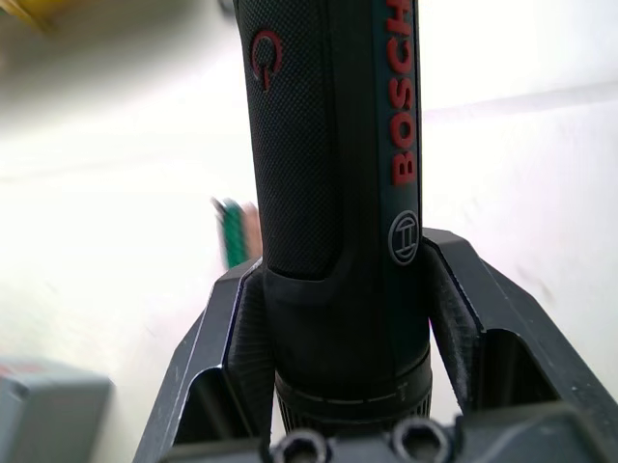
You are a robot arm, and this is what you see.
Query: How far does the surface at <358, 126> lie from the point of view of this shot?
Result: Its depth is about 0.063 metres.
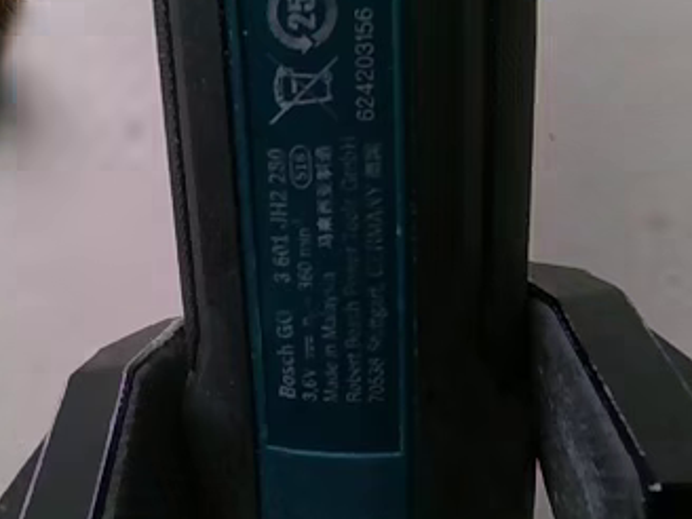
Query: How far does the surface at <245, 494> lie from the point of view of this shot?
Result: Its depth is about 0.078 metres.
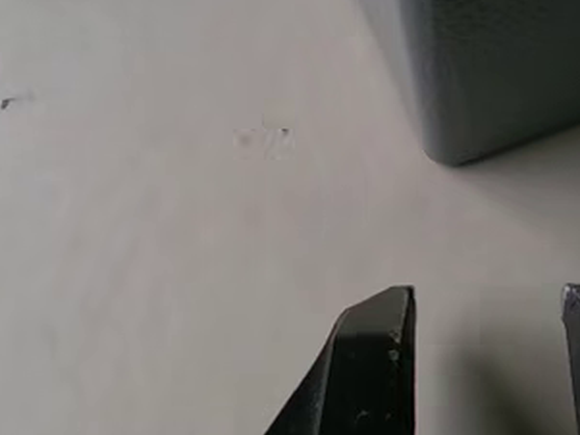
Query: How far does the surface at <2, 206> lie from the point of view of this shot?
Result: Its depth is about 0.137 metres.
